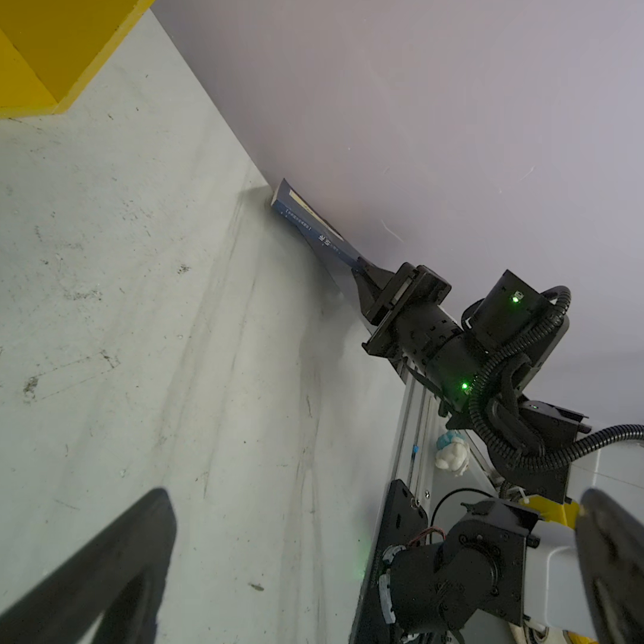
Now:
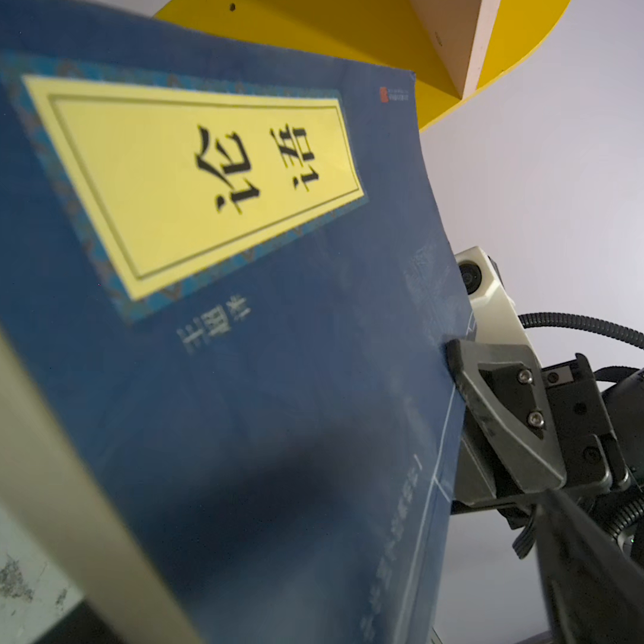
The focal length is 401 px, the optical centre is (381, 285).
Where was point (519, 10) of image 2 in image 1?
out of view
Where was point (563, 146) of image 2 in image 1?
out of view
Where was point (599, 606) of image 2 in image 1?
on the gripper
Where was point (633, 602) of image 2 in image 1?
on the gripper
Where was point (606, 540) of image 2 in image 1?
on the gripper
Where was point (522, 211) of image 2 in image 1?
out of view
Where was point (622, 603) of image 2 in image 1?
on the gripper
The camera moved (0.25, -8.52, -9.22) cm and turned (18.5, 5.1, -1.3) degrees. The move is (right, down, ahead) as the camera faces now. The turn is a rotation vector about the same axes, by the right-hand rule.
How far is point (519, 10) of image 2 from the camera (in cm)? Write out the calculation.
Match in image 1: out of view, so can't triangulate
Depth by eye ≈ 29.9 cm
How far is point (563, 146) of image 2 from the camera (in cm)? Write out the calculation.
Match in image 1: out of view, so can't triangulate
Depth by eye ≈ 55.2 cm
